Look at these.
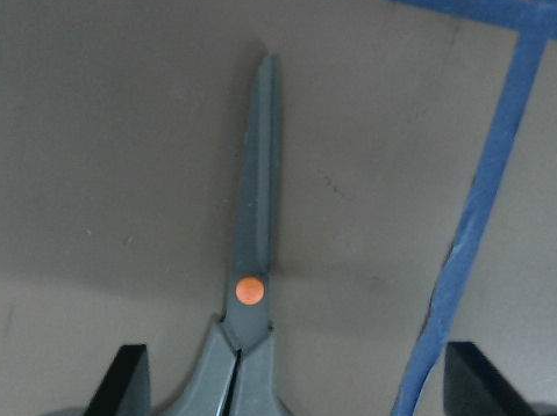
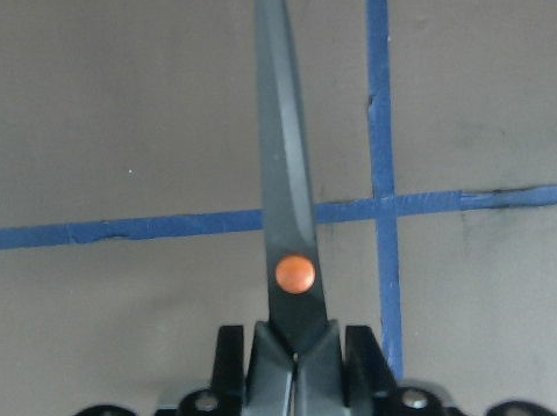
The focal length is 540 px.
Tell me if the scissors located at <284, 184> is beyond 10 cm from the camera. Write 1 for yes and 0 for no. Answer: 1
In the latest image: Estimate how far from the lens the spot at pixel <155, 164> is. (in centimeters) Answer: about 24.1 cm
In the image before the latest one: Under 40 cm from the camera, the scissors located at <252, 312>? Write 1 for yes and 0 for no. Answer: 1
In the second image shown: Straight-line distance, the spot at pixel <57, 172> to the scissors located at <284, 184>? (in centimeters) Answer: about 13.9 cm
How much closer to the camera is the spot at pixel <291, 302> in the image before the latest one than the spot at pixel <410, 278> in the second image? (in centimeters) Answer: 7.7 cm
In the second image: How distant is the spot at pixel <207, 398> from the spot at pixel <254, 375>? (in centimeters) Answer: about 3.1 cm
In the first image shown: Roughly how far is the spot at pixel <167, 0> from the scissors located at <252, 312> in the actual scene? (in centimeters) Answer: about 10.2 cm
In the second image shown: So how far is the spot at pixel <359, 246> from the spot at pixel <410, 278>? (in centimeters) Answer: about 3.0 cm
